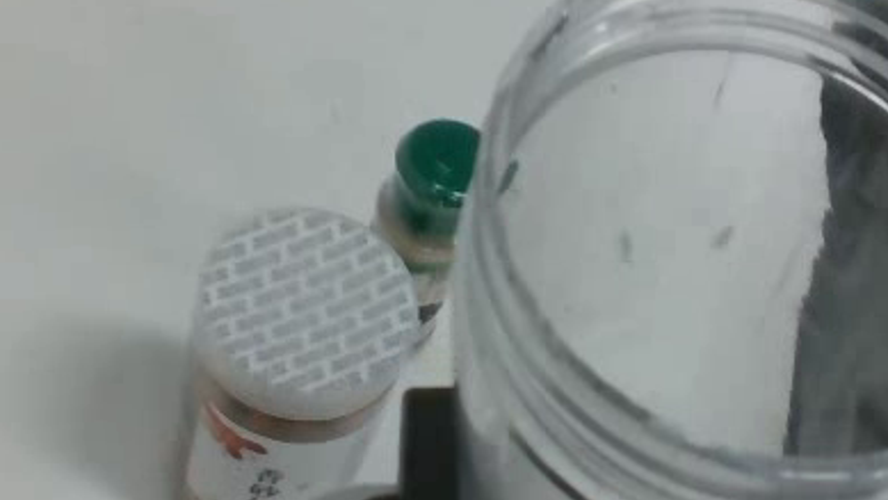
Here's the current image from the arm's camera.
In reality, the white lid located at (307, 300) is 6.2 centimetres wide.
The z-distance from the camera to the white lid located at (307, 300) is 39.4 centimetres.
The small green-capped spice bottle located at (418, 206) sits 45.4 centimetres from the camera.
